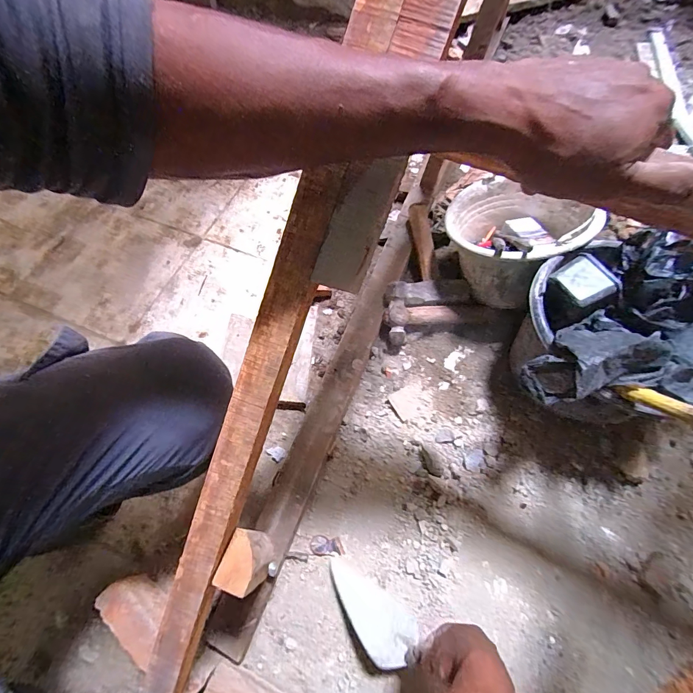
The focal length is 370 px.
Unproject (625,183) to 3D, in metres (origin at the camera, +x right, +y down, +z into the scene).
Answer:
(0.169, -0.099, 0.229)

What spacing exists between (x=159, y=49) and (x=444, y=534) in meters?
0.626

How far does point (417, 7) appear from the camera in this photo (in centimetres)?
25.5

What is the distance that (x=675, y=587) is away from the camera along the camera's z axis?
21.97 inches

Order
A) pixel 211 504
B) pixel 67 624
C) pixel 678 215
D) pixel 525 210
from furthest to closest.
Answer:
pixel 525 210, pixel 67 624, pixel 211 504, pixel 678 215

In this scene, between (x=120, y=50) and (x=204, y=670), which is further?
(x=204, y=670)

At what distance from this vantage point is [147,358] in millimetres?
373

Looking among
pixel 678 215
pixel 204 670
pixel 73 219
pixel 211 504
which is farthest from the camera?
pixel 73 219

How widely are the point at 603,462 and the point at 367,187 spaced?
0.610 meters

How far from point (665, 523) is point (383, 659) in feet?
1.589

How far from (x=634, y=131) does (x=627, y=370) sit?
353 millimetres

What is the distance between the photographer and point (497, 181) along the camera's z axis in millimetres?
696

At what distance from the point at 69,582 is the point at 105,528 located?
0.084m

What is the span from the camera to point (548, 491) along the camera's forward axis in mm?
608

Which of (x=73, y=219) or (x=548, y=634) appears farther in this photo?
(x=73, y=219)

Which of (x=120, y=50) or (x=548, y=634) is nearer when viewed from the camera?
(x=120, y=50)

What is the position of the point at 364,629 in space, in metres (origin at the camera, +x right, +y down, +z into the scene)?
(0.022, 0.374, 0.496)

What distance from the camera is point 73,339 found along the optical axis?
37.3 cm

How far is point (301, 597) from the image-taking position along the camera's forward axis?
54.2 centimetres

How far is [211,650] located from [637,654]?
1.910 feet

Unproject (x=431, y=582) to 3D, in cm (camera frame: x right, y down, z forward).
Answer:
(12.4, 34.6, 55.1)

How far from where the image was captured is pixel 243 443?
32.3cm

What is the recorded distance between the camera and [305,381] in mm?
675
